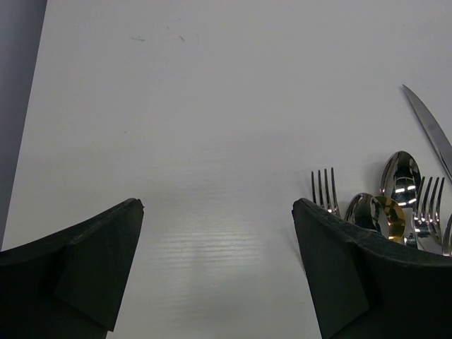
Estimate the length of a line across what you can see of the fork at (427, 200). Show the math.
True size ≈ 5.6 cm
Endpoints: (426, 237), (429, 179)
Size in pixels = √((429 − 426)² + (237 − 179)²) = 58 px
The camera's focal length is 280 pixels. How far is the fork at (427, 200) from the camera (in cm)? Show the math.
Depth = focal length × true size ÷ size in pixels = 280 × 5.6 ÷ 58 = 27.0 cm
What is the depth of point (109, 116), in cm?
31.0
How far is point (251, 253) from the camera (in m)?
0.26
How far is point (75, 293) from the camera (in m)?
0.09
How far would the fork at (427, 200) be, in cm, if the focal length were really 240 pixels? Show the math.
Depth = focal length × true size ÷ size in pixels = 240 × 5.6 ÷ 58 = 23.2 cm
